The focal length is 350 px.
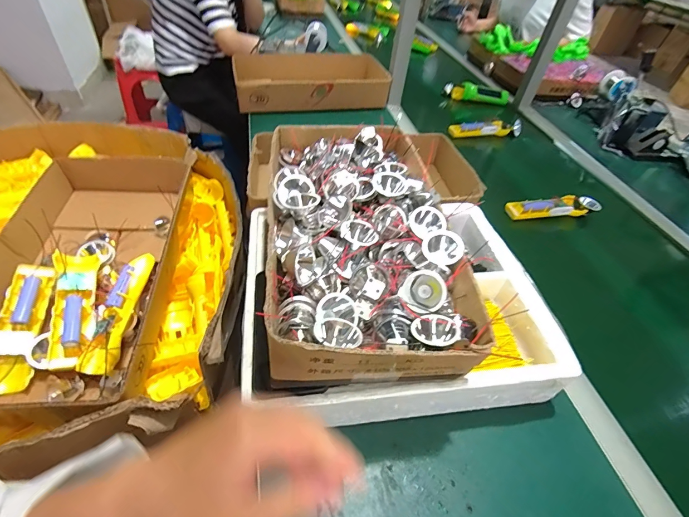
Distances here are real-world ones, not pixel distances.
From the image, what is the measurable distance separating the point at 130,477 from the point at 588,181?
1.225 meters

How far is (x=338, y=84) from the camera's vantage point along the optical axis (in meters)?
0.931

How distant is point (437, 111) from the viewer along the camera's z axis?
5.137 feet

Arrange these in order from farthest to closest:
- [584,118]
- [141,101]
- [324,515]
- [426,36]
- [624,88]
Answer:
[141,101], [426,36], [584,118], [624,88], [324,515]

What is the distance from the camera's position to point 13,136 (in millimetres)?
701

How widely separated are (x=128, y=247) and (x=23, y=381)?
0.225 meters

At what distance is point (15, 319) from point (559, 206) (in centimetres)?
91.0

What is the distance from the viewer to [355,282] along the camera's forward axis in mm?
395

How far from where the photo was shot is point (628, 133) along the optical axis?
2.971 feet

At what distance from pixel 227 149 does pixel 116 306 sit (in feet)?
4.337

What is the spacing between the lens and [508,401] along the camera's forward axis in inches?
17.18

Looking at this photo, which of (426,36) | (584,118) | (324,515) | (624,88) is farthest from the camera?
(426,36)

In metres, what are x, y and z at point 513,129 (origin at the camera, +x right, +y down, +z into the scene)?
(0.465, -0.354, 0.968)

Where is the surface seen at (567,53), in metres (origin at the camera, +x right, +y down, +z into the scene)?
(0.811, -0.747, 1.281)

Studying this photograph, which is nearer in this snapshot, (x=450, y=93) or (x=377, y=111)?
(x=377, y=111)

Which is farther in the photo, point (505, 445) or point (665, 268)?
point (665, 268)

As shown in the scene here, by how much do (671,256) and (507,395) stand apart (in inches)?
37.11

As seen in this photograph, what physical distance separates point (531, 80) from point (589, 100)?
22.6 centimetres

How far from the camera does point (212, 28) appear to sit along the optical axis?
3.880 feet

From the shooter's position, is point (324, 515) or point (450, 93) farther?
point (450, 93)

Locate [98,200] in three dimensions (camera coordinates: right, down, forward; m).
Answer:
(-0.434, -0.103, 0.622)

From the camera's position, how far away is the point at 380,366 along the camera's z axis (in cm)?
32.5

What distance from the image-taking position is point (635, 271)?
1068mm
